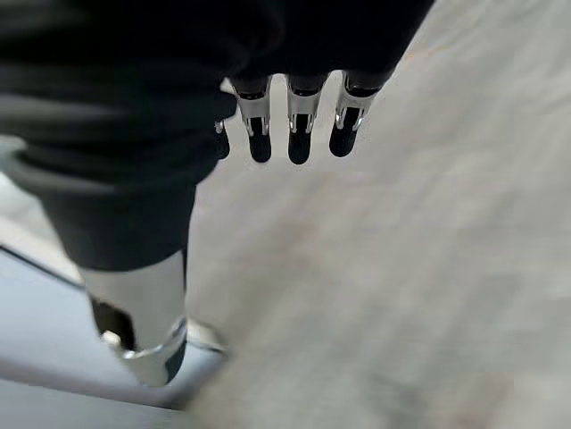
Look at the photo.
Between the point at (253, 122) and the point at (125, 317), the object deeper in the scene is the point at (253, 122).
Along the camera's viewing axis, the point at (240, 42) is 2 inches out.
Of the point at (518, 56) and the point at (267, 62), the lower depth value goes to the point at (267, 62).
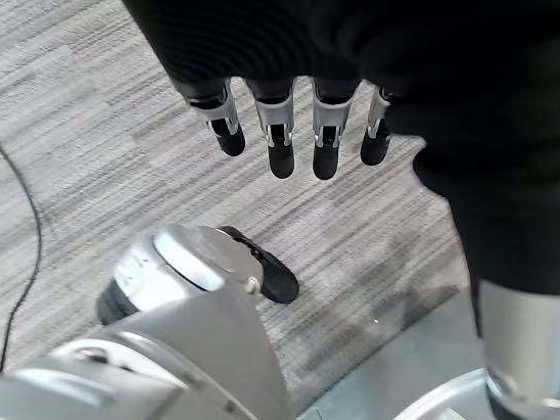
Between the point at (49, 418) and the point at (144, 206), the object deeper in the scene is the point at (144, 206).
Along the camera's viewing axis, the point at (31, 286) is 23 inches out.
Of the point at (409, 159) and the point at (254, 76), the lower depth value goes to the point at (254, 76).
